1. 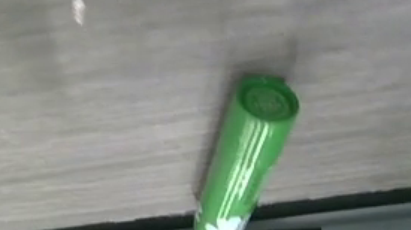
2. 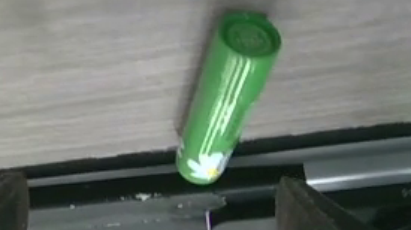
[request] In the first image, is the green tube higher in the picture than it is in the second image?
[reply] no
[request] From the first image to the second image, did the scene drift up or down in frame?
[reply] up
